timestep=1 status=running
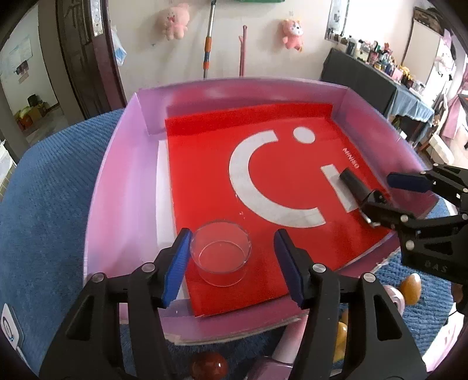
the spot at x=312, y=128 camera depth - 0.239 m.
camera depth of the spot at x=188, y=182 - 0.181 m.
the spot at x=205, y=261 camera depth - 0.131 m.
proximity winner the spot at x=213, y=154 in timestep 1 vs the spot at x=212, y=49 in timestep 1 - The spot at x=213, y=154 in timestep 1.
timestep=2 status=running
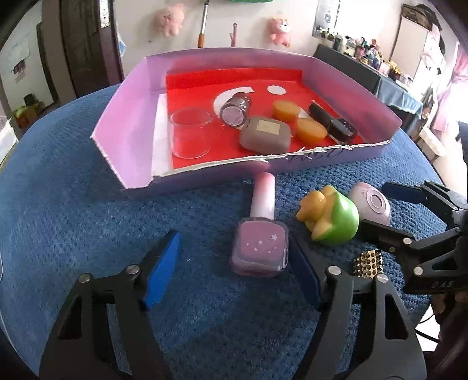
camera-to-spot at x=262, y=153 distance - 0.167 m.
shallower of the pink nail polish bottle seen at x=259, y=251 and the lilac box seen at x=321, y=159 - The pink nail polish bottle.
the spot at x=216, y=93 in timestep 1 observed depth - 0.198 m.
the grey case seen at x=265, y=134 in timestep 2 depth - 0.160 m.
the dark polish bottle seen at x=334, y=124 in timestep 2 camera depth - 0.191 m.
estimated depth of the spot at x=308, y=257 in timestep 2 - 0.082 m.
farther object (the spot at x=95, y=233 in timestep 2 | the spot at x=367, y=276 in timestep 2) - The spot at x=95, y=233 in timestep 2.
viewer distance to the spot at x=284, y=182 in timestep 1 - 0.186 m.
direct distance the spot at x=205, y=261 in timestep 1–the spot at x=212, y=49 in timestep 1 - 1.202 m.
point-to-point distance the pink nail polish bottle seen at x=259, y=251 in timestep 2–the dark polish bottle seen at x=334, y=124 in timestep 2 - 0.184 m.
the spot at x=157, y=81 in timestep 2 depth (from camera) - 0.242 m.
